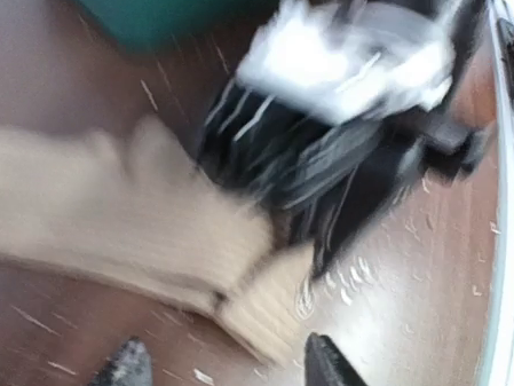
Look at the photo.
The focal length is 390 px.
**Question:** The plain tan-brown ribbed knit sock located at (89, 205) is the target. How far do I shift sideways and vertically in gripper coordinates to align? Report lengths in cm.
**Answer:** Left: 8.0 cm and down: 2.9 cm.

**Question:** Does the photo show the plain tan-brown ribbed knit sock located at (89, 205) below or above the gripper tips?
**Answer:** Above.

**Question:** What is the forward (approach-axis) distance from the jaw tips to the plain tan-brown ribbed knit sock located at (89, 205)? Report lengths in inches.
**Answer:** Approximately 4.6 in.

